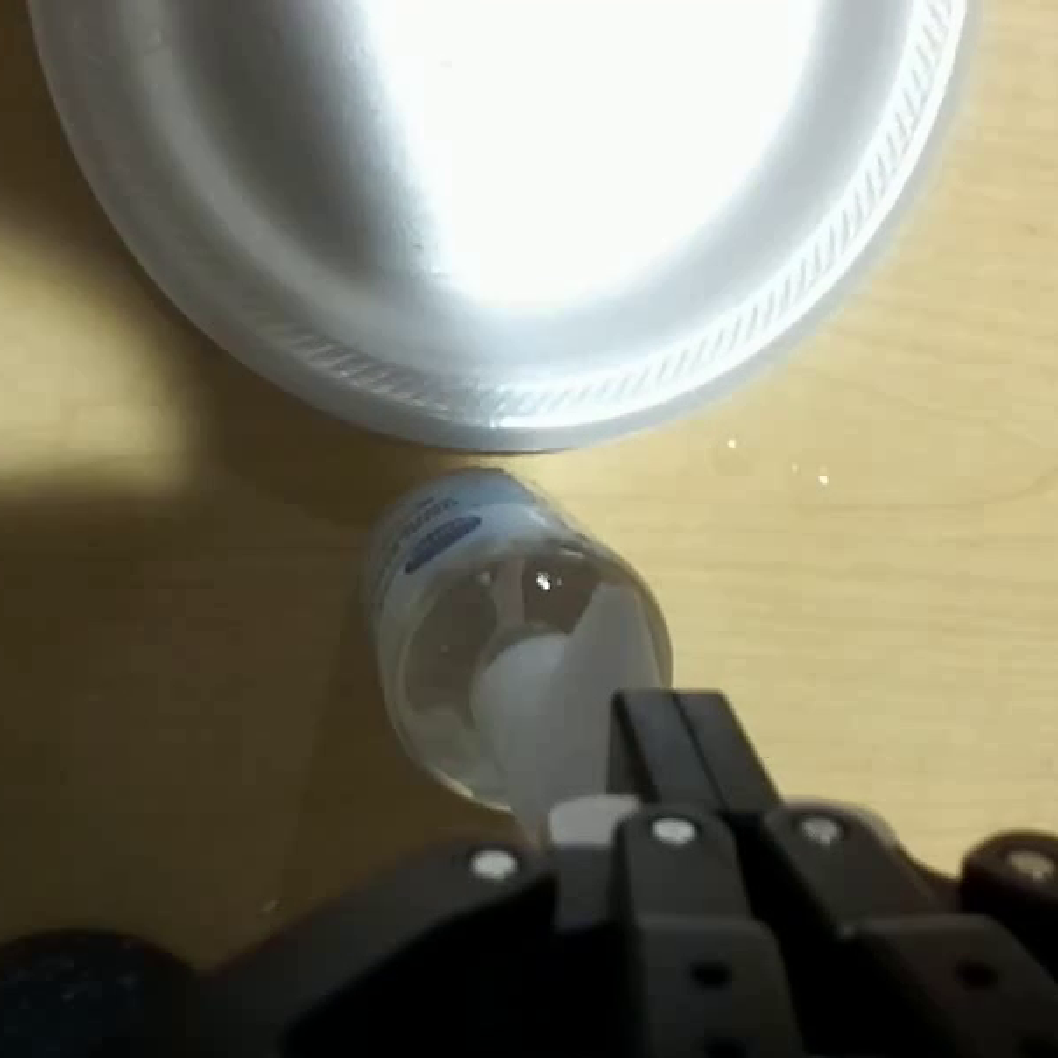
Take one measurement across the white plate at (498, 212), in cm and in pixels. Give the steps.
Actual size ≈ 18.9 cm
Edge pixels: (116, 225), (885, 225)
Size in the image = 885 − 116 = 769 px
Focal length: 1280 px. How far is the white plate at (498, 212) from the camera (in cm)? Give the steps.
Depth = focal length × actual size / size in the image = 1280 × 18.9 / 769 = 31.5 cm
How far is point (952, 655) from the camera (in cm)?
37.3
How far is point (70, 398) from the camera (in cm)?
32.0
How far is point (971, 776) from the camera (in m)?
0.385
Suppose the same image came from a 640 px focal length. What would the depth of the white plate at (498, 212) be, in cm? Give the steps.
Depth = focal length × actual size / size in the image = 640 × 18.9 / 769 = 15.7 cm
